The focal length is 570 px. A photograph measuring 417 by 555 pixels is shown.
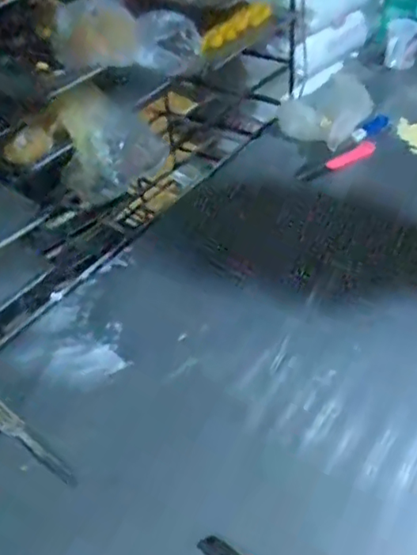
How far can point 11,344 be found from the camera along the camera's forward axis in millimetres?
853

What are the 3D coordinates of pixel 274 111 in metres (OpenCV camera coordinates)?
(0.158, -0.396, 1.348)

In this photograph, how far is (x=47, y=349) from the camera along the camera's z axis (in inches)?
33.03

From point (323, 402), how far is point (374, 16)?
1.190 meters

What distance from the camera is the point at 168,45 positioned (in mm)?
809

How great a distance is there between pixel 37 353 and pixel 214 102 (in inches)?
32.11

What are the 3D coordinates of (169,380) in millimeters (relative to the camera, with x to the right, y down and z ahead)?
(-54, 143, 806)

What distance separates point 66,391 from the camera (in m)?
0.777

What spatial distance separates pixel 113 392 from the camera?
787mm

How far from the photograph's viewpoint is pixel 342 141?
3.778 feet

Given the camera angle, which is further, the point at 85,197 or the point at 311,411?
the point at 85,197

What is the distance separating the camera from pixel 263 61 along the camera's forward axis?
126.0 cm

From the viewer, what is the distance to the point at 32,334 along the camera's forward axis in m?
0.864

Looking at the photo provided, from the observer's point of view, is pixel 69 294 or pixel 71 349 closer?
pixel 71 349

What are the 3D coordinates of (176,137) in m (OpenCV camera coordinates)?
(-0.083, -0.367, 1.497)

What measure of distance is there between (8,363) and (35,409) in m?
0.101

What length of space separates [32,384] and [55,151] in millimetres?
338

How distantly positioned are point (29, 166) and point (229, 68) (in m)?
0.617

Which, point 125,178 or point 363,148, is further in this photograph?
point 363,148

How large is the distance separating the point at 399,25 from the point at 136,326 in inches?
37.17

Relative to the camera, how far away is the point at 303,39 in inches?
47.73

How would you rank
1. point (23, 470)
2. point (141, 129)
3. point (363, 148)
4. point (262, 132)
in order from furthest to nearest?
point (262, 132)
point (363, 148)
point (141, 129)
point (23, 470)

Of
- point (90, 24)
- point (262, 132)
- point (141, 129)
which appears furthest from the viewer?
point (262, 132)
